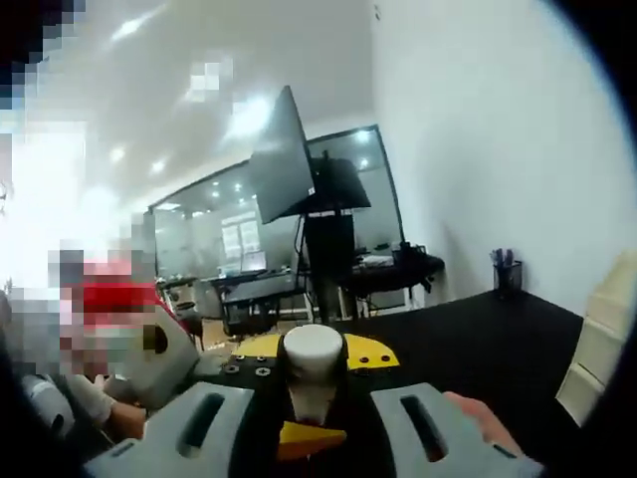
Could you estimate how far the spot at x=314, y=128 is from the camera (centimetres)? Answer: About 242.6 centimetres from the camera.
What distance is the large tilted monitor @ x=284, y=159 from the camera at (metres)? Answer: 0.644 metres from the camera.
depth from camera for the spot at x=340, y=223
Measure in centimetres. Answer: It's about 111.4 centimetres away.
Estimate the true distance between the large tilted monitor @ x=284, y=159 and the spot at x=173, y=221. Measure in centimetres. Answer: I'd say 351.0 centimetres.
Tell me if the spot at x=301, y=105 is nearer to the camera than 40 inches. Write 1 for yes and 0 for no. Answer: 0
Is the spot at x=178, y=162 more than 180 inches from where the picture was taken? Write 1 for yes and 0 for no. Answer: 0
